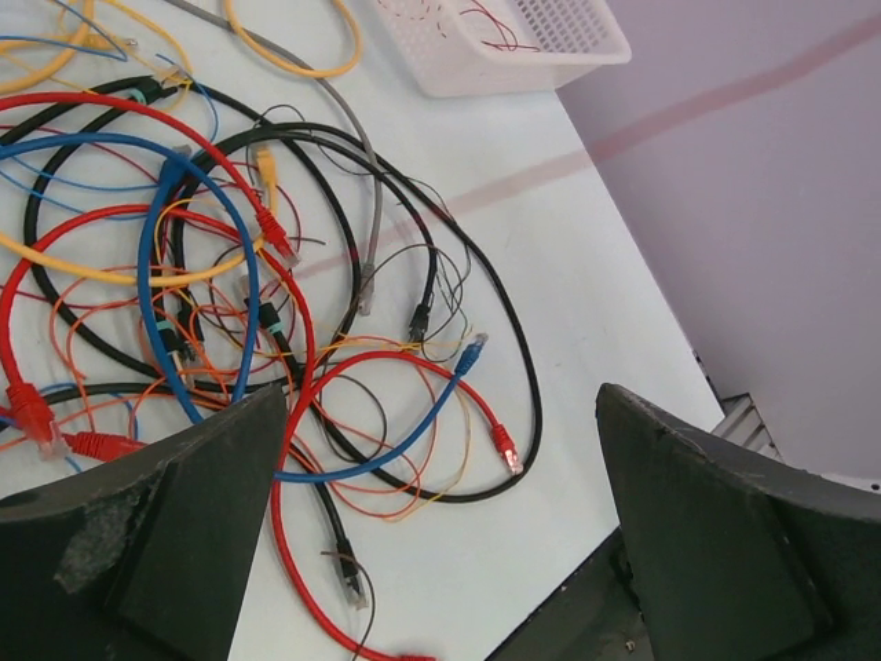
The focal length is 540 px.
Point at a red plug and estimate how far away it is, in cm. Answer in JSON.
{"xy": [503, 441], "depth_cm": 45.7}
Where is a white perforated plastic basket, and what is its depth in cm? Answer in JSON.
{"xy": [567, 37], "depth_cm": 74.0}
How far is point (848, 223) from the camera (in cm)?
62.9
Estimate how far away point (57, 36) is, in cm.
36.5
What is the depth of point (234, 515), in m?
0.113
